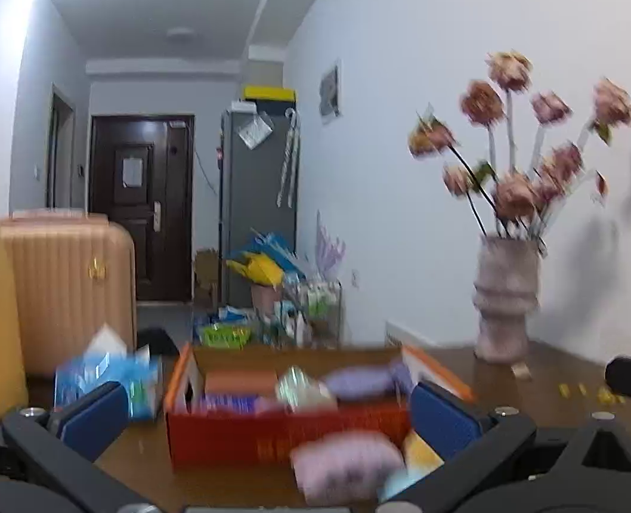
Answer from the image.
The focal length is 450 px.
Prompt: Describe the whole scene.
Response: A gripper with blue pads reaches over a brown table holding an open red-orange box of soft and wrapped items, with a vase of faded flowers to the right. A peach ribbed suitcase stands on the left. Behind the table, a room with pale walls leads back to a tall grey fridge-like cabinet and a dark door.

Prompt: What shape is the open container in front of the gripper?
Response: It is a shallow rectangular box.

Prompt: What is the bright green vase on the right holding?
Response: The vase is not bright green but pale pinkish-grey, and it holds dried-looking pink flowers.

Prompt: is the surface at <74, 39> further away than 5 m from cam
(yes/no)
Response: No

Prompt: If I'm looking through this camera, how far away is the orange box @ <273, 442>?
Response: That's 0.40 m.

